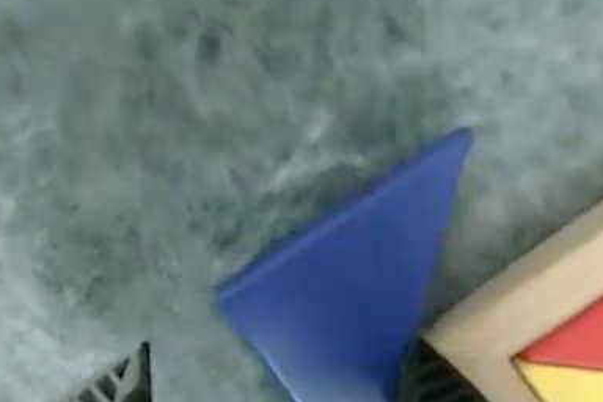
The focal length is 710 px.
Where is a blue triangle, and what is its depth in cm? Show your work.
Pixel: (328, 302)
Endpoints: (249, 264), (420, 313)
Apparent span = sqrt((420 - 249)**2 + (313 - 264)**2) = 178 px
True span ~ 3.1 cm
Distance from the camera = focal length * true span / apparent span = 710 * 3.1 / 178 = 12.4 cm
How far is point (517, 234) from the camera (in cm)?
13.2
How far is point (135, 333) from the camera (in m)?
0.139
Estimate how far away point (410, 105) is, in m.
0.126
